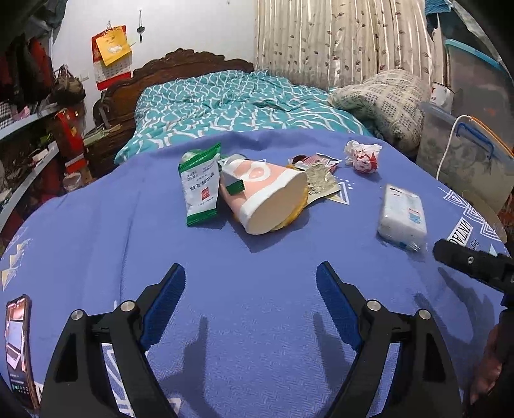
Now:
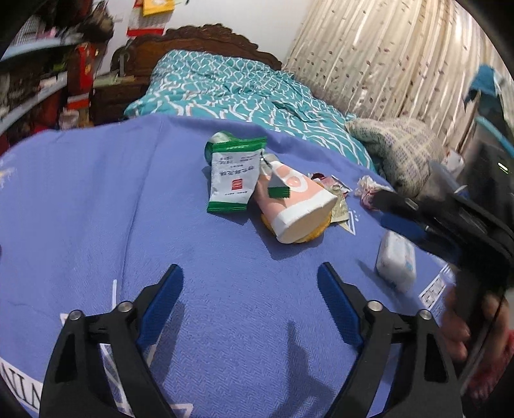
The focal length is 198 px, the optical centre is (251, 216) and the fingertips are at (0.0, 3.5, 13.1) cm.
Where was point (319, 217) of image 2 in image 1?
[289, 199]
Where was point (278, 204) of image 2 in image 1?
[239, 198]
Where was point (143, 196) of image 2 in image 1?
[132, 229]
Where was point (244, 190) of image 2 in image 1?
[211, 196]
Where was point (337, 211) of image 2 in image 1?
[323, 186]
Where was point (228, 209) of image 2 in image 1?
[203, 218]
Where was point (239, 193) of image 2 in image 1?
[207, 201]
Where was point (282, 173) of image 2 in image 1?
[244, 169]
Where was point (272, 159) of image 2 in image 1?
[234, 159]
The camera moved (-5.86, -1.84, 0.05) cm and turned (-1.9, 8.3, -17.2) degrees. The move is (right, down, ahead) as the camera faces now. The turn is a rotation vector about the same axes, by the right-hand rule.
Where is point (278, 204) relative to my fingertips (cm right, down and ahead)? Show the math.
Match in image 1: (239, 198)
Lens distortion: small
Without the rotation = (239, 198) rotated by (1.9, -8.3, 17.2) degrees = (217, 184)
Disparity in x = 217 - 278 = -61 px
Pixels from centre = 217 - 251 = -34 px
Depth = (focal length * move right - pixels from centre * move ahead) / disparity = (198 * (-5.86) - (-34) * 0.05) / (-61) = (-1160.28 - (-1.7)) / (-61) = -1158.58 / (-61) = 19.0 cm
Right of the camera = (x - centre x) * depth / focal length = (278 - 251) * 19.0 / 198 = 2.6 cm
Down from the camera = (y - centre y) * depth / focal length = (204 - 216) * 19.0 / 198 = -1.2 cm
From the fingertips = (right, down, depth) - fingertips = (2.6, -1.2, 19.0) - (0.0, 3.5, 13.1) = (2.6, -4.7, 5.9) cm
Between the fingers? no
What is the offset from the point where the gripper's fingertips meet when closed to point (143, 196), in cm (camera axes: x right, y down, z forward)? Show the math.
Match in image 1: (132, 229)
Lens distortion: too large to triangulate
Estimated depth ≈ 20.0 cm
Right of the camera ≈ -12.4 cm
Down from the camera ≈ -2.3 cm
From the fingertips = (right, down, depth) - fingertips = (-12.4, -2.3, 20.0) - (0.0, 3.5, 13.1) = (-12.4, -5.8, 6.9) cm
Between the fingers? no
